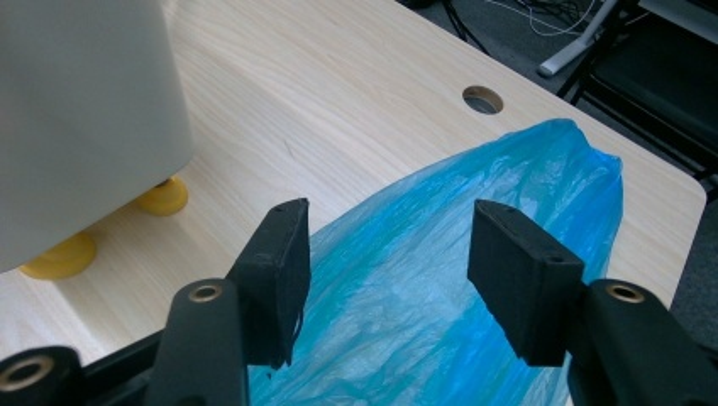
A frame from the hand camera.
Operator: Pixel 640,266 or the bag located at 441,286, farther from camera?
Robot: pixel 640,266
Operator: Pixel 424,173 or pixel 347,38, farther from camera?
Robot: pixel 347,38
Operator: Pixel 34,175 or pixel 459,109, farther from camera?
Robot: pixel 459,109
